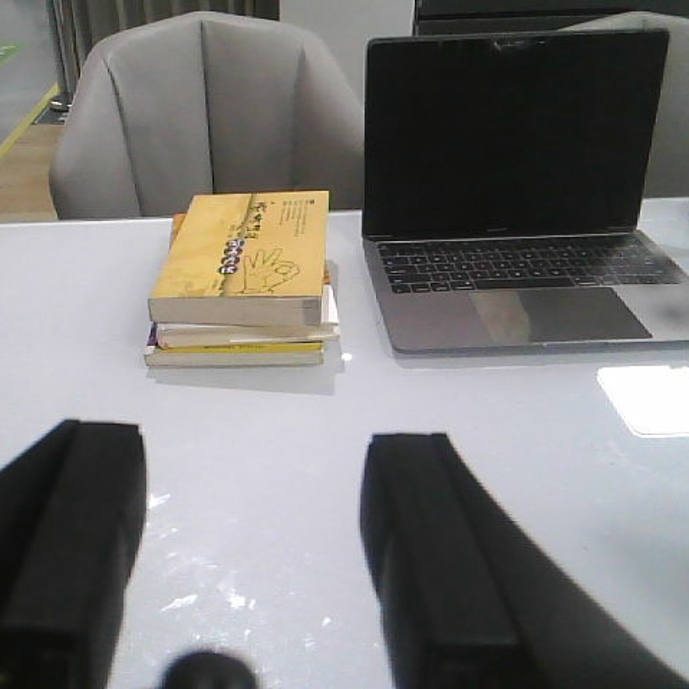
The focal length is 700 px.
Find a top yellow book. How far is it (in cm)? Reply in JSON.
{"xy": [249, 251], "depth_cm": 64.5}
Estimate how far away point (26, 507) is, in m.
0.09
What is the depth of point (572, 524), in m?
0.46
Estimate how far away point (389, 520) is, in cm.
9.3
